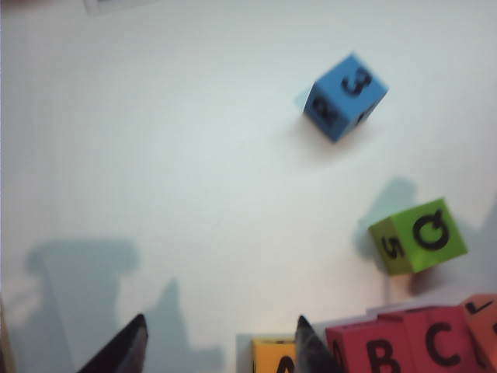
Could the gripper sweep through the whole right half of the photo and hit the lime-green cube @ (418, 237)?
yes
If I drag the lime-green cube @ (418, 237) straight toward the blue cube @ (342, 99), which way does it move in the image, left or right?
left
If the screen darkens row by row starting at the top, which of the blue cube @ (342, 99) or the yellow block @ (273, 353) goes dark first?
the blue cube
